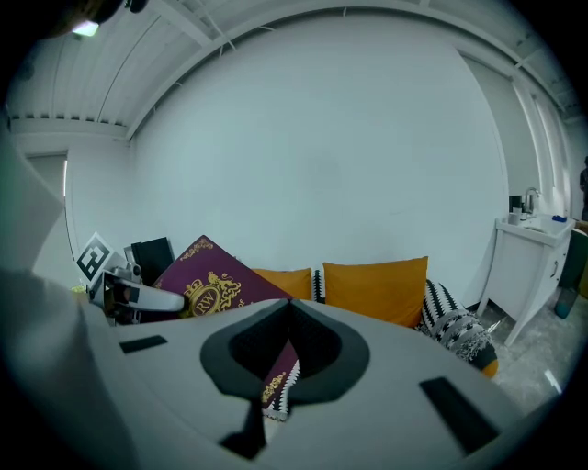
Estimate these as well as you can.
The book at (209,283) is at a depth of 175 millimetres.
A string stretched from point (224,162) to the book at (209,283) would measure 965 millimetres.
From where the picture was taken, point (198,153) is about 912 millimetres away.
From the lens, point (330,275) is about 653 millimetres away.
